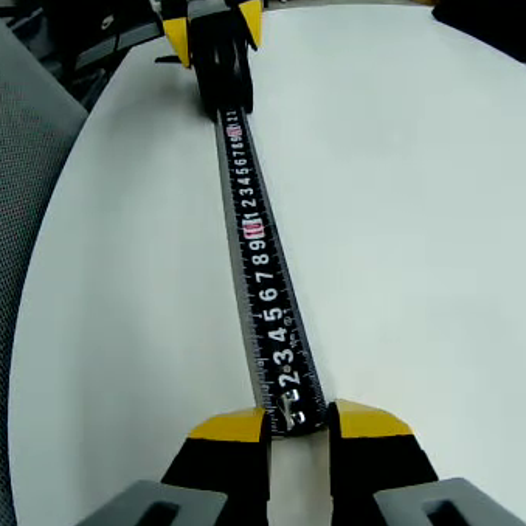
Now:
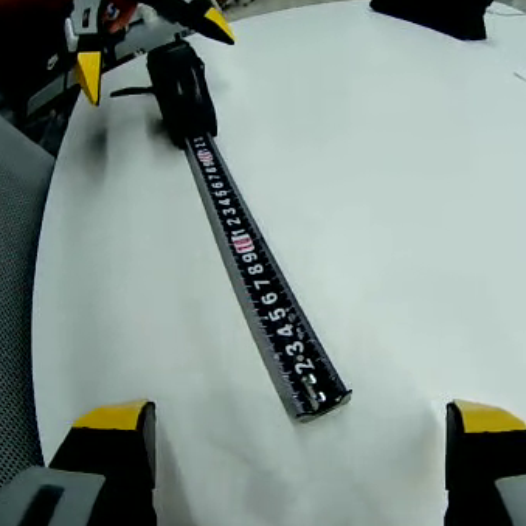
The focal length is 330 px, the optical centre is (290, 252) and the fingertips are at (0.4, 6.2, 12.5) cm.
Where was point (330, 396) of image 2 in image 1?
[309, 419]
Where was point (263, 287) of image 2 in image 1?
[264, 281]
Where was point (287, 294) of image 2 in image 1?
[289, 293]
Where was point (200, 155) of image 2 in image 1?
[230, 130]
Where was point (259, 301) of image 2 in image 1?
[257, 296]
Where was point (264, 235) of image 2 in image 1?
[278, 223]
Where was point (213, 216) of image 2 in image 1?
[227, 194]
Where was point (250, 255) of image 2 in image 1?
[258, 242]
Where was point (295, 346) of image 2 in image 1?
[284, 355]
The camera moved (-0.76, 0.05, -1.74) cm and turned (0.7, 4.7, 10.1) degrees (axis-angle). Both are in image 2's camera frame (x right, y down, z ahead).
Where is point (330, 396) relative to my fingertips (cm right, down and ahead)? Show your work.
Match in image 1: (309, 419)
Lens distortion: too large to triangulate
Depth by eye ≈ 12.8 cm
Right of the camera ≈ 1.7 cm
Down from the camera ≈ 6.0 cm
Offset = (right, down, depth) − fingertips = (1.7, 6.0, 12.8) − (0.4, 6.2, 12.5) = (1.3, -0.2, 0.3) cm
Between the fingers? yes
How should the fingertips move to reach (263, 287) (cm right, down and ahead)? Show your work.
Match in image 1: (264, 281)
Lens distortion: small
Corrected for the turn = (264, 281) rotated by (-0.7, -4.7, -10.1) degrees = (243, 292)
Disparity in x = 243 − 263 = -20 px
Pixels from centre = 243 − 290 = -47 px
Depth = (focal length × move right − pixels from centre × move ahead) / disparity = (330 × (-0.76) − (-47) × (-1.74)) / (-20) = (-250.8 − 81.78) / (-20) = -332.58 / (-20) = 16.6 cm
Right of the camera = (x − centre x) × depth / focal length = (263 − 290) × 16.6 / 330 = -1.4 cm
Down from the camera = (y − centre y) × depth / focal length = (287 − 252) × 16.6 / 330 = 1.8 cm
Offset = (right, down, depth) − fingertips = (-1.4, 1.8, 16.6) − (0.4, 6.2, 12.5) = (-1.8, -4.4, 4.1) cm
Between the fingers? no
